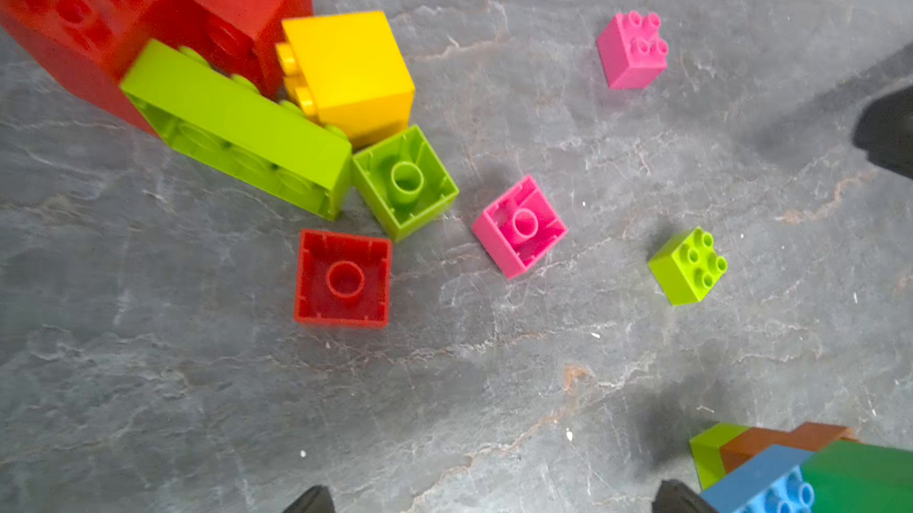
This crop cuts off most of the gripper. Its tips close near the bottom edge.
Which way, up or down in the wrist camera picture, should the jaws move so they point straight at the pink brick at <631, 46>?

Up.

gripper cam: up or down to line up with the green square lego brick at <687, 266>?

Up.

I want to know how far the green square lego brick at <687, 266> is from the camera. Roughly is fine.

20 cm.

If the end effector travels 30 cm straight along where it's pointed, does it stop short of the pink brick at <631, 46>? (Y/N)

N.

